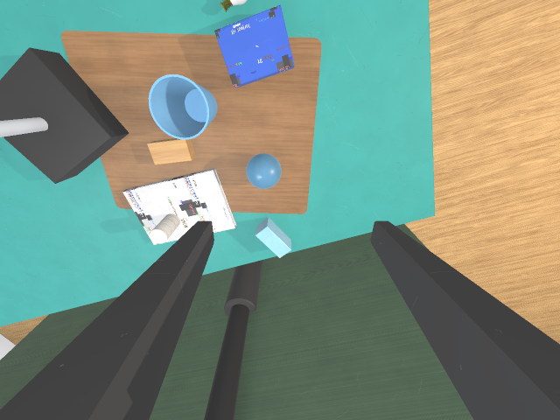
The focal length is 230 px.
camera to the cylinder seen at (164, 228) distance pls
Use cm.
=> About 45.2 centimeters
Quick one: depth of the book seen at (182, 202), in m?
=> About 0.488 meters
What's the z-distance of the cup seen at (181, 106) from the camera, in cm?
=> About 40.2 centimeters
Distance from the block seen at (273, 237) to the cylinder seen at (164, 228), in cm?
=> About 21.8 centimeters
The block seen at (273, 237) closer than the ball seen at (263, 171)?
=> No
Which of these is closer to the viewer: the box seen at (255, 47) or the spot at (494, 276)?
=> The box seen at (255, 47)
